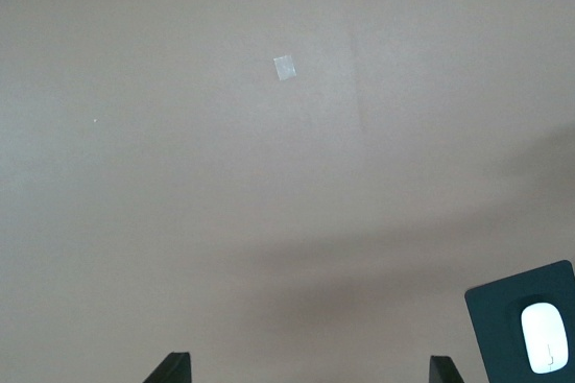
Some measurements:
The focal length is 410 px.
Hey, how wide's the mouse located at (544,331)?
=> roughly 6 centimetres
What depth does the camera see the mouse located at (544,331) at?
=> roughly 59 centimetres
